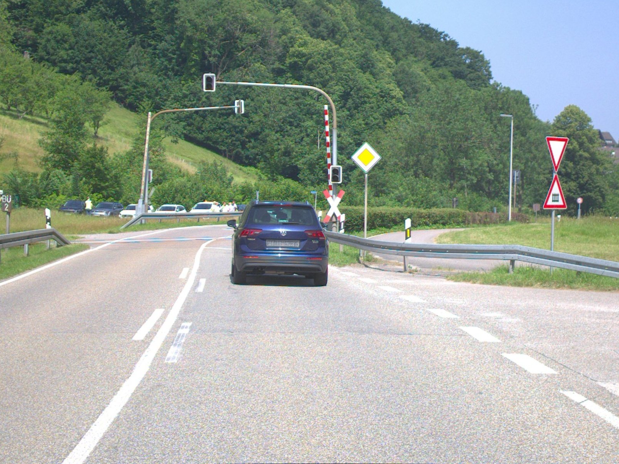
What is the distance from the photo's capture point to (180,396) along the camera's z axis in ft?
35.2

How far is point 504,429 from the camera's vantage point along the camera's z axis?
9264 mm

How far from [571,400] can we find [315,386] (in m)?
2.17

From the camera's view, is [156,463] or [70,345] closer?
[156,463]

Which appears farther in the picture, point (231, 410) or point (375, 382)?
point (375, 382)

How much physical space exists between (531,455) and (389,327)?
28.5 ft

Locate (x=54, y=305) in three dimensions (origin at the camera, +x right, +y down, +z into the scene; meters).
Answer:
(-3.75, 1.07, 19.52)

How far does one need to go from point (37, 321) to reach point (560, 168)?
44.5 ft

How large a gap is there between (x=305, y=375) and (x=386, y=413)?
2281mm

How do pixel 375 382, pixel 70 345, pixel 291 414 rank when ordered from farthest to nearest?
pixel 70 345, pixel 375 382, pixel 291 414

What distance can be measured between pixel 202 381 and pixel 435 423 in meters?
2.83

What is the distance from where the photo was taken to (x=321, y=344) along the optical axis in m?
14.8

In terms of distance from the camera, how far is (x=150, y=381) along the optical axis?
11706mm

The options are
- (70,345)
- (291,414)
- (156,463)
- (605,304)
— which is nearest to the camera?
(156,463)

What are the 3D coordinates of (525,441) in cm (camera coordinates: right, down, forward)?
(143, 138, 878)

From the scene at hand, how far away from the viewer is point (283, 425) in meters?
9.39

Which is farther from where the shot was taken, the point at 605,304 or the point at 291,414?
the point at 605,304

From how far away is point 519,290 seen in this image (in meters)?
25.1

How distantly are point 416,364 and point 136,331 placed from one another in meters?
4.40

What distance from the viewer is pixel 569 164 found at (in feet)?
90.6

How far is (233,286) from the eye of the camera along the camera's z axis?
80.6 ft

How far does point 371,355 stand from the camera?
13872mm

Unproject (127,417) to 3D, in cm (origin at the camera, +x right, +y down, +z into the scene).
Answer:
(-132, 133, 961)
